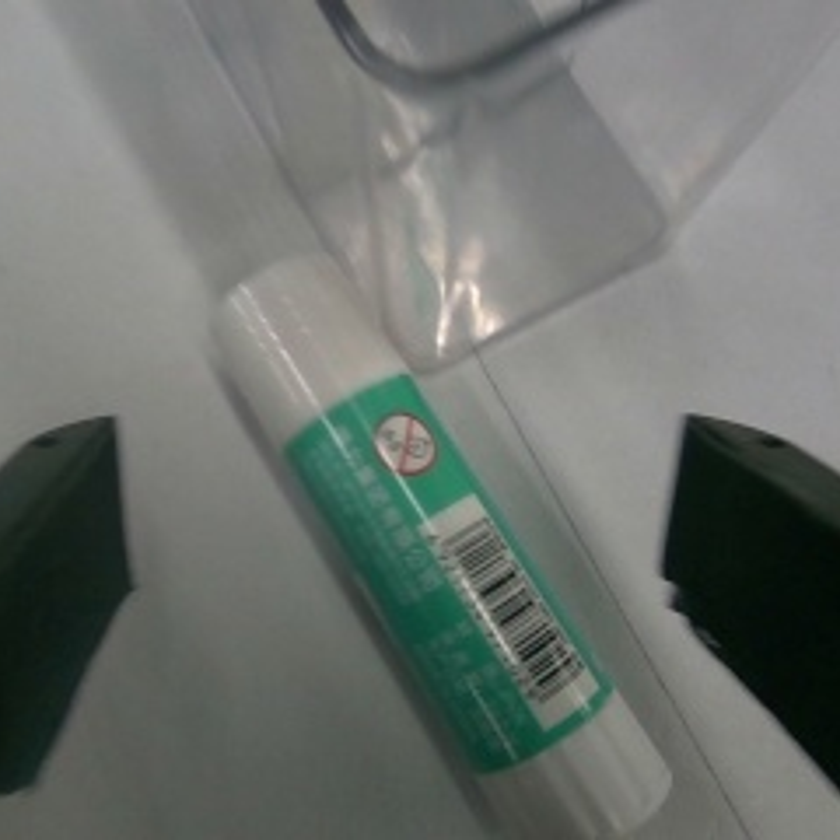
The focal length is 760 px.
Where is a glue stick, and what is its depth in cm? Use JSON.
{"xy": [568, 764], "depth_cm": 10.6}
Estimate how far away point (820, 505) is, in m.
0.070
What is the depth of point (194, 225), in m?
0.152
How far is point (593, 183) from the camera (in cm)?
14.5
